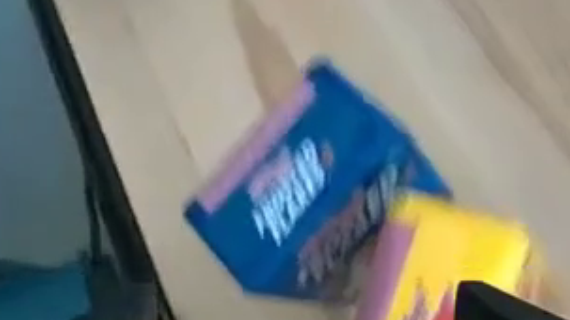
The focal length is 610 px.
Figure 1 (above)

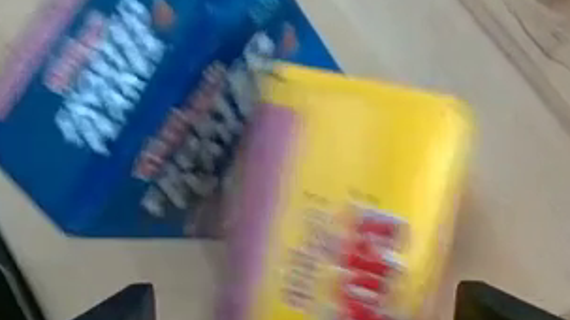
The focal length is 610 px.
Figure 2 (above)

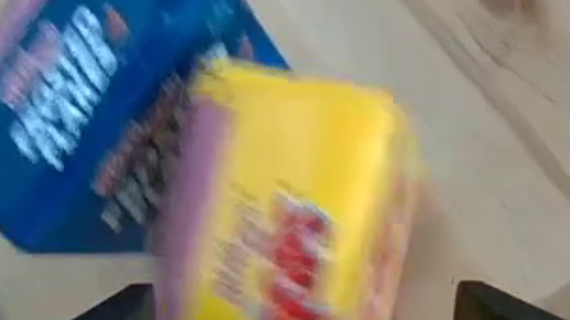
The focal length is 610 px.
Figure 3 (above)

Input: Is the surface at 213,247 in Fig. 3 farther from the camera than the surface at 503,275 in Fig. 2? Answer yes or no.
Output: No
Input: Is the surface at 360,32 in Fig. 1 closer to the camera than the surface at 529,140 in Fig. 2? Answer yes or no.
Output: No
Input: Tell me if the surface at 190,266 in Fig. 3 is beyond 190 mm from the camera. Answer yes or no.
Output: No
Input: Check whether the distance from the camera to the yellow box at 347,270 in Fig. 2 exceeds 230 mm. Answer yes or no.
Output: No
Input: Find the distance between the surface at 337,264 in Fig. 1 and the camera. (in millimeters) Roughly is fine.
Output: About 232 mm
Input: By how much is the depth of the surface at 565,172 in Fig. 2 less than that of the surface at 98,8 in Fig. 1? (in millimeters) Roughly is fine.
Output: 212 mm
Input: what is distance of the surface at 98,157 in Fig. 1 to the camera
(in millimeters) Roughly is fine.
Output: About 401 mm
